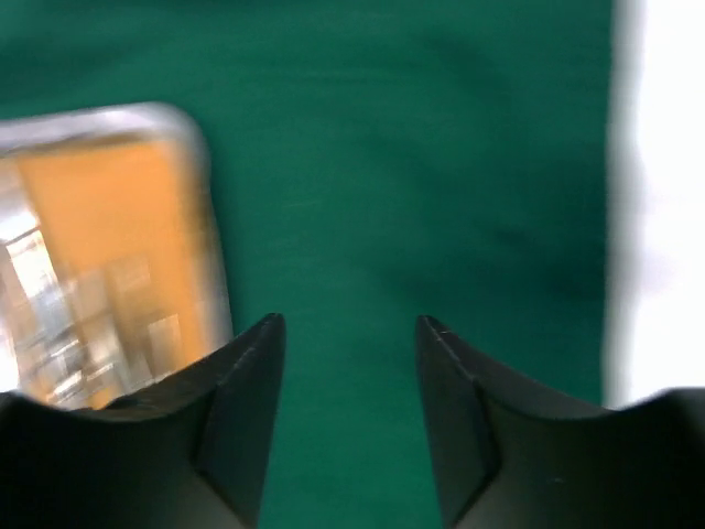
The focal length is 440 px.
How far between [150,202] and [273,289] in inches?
3.57

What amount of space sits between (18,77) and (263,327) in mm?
257

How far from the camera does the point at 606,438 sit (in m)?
0.044

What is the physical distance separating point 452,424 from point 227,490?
4.8 centimetres

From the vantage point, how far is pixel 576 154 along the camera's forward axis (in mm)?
191

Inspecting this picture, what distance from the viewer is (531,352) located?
21.4 cm

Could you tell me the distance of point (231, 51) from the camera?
0.735 feet

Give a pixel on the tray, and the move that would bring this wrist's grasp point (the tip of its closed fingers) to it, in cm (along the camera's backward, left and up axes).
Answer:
(109, 252), offset (-12.1, 14.8, 2.5)

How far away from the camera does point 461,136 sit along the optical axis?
203 millimetres

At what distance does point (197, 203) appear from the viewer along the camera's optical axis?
0.247m

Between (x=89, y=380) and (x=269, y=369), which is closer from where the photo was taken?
(x=269, y=369)

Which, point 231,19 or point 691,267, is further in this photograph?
point 231,19

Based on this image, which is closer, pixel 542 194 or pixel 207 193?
pixel 542 194

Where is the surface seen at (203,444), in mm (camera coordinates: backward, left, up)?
(-66, 23, -28)

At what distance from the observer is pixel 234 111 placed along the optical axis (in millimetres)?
232

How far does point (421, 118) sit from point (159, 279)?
17.9 centimetres

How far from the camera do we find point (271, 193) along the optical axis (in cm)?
23.6

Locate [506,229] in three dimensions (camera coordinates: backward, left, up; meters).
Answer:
(-0.207, -0.074, 0.016)
